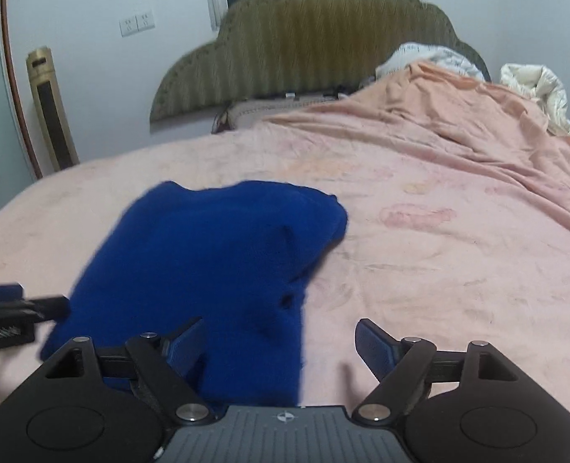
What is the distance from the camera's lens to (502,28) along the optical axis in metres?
1.392

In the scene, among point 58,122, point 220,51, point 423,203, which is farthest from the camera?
point 220,51

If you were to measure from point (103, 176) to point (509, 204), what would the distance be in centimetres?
72.7

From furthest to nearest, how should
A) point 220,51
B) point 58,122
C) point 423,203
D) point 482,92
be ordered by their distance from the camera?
point 220,51, point 58,122, point 482,92, point 423,203

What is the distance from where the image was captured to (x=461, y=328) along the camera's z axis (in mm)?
177

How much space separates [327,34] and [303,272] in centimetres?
150.3

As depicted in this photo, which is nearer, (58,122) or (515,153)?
(515,153)

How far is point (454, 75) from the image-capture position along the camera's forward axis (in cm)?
60.3

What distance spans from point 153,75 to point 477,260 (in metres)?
1.526

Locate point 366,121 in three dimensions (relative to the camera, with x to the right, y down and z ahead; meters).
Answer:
(0.154, -0.208, 0.546)

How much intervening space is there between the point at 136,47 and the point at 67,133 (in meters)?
0.523

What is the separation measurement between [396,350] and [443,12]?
80.94 inches

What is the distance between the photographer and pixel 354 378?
16.4cm

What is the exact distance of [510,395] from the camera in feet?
0.165

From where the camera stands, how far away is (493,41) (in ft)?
4.774

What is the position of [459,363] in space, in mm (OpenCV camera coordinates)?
(55, 40, 79)

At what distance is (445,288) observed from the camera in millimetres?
210

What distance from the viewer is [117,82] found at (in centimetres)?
123.2

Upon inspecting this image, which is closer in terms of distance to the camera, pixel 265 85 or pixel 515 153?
pixel 515 153

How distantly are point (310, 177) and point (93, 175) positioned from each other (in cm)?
52.5

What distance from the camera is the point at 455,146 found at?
1.368 ft

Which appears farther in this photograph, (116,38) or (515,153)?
(116,38)

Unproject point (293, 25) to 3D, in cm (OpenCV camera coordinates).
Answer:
(4.3, -100.3, 126.7)
